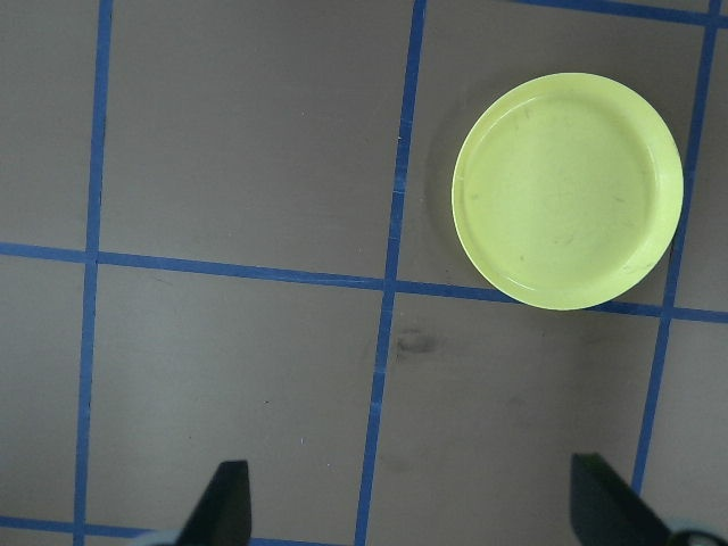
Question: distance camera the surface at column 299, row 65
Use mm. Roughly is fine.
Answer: about 415 millimetres

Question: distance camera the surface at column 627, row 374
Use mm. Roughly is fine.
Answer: about 453 millimetres

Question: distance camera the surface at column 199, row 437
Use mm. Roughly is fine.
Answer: about 449 millimetres

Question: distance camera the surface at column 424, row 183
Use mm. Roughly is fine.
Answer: about 429 millimetres

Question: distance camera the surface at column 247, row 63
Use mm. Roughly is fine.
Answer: about 413 millimetres

